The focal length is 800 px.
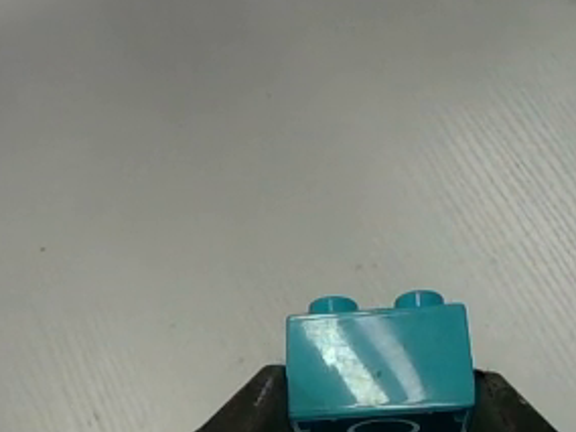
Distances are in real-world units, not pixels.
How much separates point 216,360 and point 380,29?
184mm

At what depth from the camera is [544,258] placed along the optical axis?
342mm

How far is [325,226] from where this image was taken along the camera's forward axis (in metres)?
0.378

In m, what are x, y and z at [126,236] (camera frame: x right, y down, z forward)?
(-0.079, 0.011, 0.407)

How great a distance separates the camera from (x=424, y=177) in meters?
0.373

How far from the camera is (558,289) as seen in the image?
335 mm

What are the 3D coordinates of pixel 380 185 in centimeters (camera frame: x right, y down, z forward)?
(4.4, -1.4, 37.8)

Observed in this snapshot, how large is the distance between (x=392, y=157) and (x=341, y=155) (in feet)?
0.082

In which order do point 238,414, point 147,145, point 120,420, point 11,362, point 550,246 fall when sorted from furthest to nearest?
point 147,145 > point 11,362 > point 120,420 > point 550,246 > point 238,414

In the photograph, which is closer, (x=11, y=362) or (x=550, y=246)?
(x=550, y=246)

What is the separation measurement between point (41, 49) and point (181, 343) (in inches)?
7.73

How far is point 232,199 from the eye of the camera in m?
0.397

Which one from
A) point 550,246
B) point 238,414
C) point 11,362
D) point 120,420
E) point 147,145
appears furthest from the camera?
point 147,145

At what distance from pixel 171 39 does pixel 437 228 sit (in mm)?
183

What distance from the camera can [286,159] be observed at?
15.65 inches

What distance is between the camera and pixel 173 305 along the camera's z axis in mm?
385

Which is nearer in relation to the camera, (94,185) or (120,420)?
(120,420)

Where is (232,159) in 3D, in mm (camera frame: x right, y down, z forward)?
(-27, -28, 406)

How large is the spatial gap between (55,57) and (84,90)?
30mm

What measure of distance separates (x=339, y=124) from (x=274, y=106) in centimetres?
3.6

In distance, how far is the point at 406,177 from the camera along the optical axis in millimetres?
375

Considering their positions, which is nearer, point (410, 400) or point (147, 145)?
point (410, 400)

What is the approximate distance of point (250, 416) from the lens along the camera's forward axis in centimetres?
11.7
